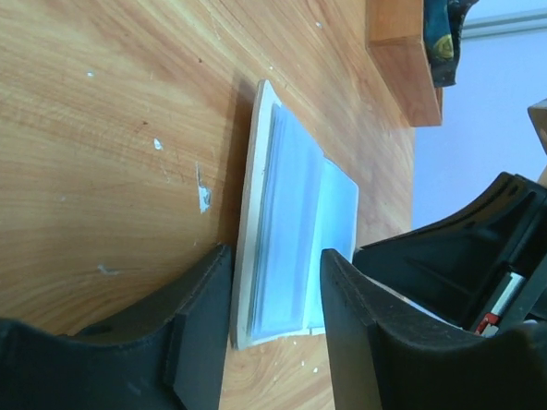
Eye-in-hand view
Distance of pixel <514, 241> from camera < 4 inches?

no

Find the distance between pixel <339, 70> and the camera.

Around 29 centimetres.

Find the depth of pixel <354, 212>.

About 29 centimetres.

